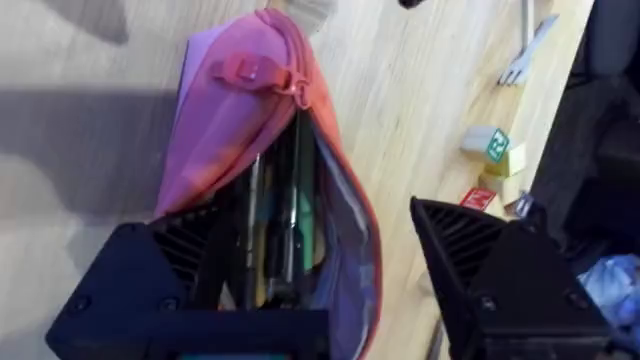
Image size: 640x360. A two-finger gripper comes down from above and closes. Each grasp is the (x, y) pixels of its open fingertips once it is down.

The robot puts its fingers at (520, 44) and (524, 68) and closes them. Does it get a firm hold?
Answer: Yes

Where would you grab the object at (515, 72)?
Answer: [[503, 57], [514, 93]]

